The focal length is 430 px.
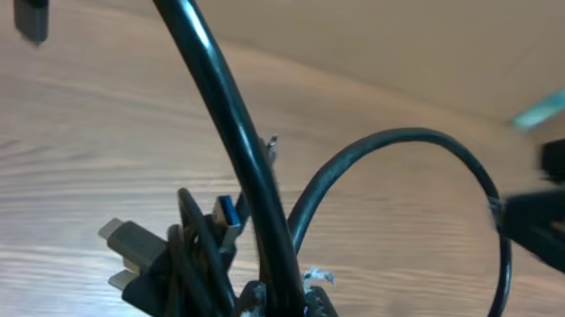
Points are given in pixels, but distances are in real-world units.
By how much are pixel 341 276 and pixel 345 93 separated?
13.67 inches

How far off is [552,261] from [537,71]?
855mm

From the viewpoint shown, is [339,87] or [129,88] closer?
[129,88]

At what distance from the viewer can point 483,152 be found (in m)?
0.919

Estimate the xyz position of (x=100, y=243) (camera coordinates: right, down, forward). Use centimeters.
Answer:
(-20.1, 9.3, 48.4)

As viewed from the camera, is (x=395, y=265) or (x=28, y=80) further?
(x=395, y=265)

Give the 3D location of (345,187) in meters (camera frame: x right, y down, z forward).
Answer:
(0.101, 0.045, 0.689)

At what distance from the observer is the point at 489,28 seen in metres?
0.750

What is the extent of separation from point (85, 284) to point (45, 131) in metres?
0.189

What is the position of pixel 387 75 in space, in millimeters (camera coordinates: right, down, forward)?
(205, -163, 841)

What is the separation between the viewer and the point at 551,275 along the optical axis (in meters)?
0.823

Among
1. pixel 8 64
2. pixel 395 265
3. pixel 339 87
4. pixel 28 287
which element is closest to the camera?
pixel 28 287

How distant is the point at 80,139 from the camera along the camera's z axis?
20.88 inches

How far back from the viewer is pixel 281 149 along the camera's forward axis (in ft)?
2.187

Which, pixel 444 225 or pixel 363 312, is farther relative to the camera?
pixel 444 225

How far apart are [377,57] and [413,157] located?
19.7cm

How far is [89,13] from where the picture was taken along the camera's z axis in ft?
2.056

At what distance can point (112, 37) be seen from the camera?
2.048 ft

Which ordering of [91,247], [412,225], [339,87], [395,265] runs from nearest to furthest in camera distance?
[91,247] → [395,265] → [412,225] → [339,87]

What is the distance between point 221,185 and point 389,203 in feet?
0.962

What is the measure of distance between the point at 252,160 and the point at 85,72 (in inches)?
22.25

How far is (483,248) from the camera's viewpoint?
0.770m

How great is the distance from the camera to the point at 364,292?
0.610 m
